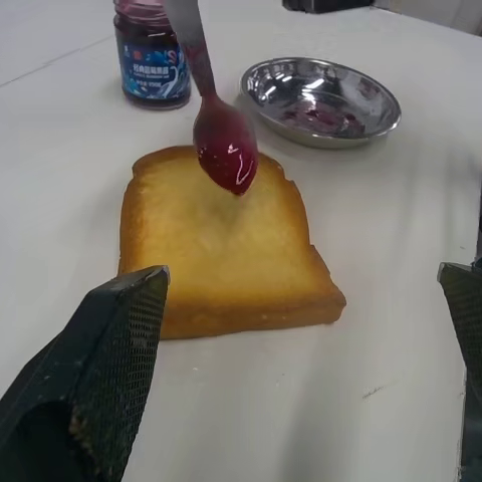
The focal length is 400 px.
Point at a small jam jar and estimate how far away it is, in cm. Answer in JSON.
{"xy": [150, 55], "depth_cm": 28.6}
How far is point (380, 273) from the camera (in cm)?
24.0
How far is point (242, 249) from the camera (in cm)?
20.6
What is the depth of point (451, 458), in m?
0.172
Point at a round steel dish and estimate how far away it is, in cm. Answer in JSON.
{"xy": [321, 99], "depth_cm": 36.1}
